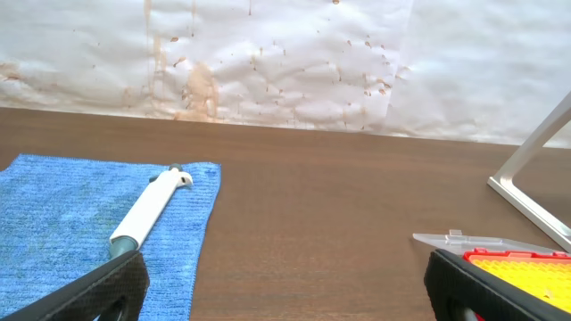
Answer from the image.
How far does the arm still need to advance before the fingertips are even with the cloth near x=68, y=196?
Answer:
about 21.6 cm
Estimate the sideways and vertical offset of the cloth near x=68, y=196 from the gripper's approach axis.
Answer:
28.1 cm left and 12.7 cm down
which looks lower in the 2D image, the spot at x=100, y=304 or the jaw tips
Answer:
the spot at x=100, y=304
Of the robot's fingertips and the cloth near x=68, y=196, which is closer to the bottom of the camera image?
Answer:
the robot's fingertips
